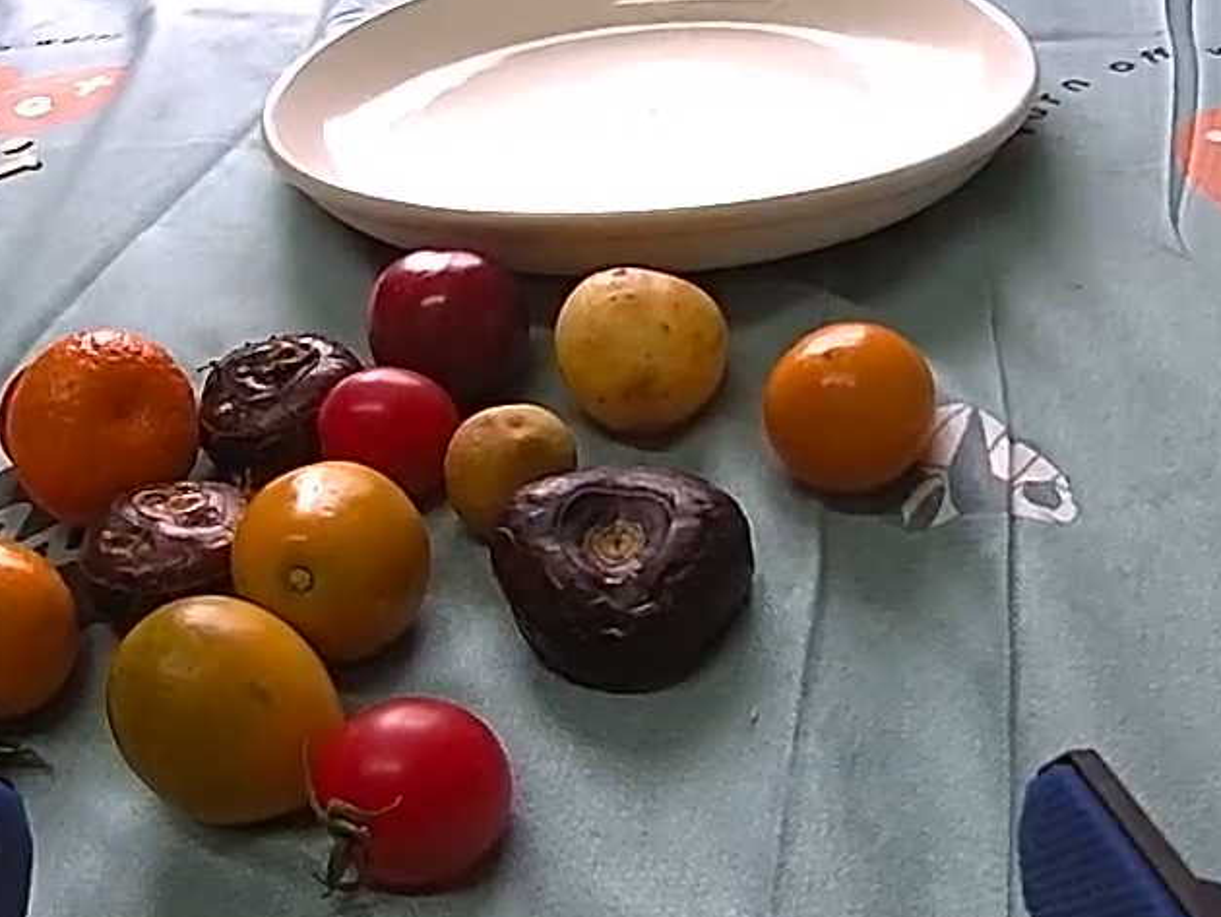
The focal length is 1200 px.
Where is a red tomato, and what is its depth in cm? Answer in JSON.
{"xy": [409, 786], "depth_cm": 17.6}
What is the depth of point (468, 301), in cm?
28.2
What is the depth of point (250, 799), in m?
0.19
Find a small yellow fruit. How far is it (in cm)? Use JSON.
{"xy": [506, 444], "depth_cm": 24.7}
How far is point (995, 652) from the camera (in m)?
0.20
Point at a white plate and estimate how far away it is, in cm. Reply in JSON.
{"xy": [700, 111], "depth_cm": 40.8}
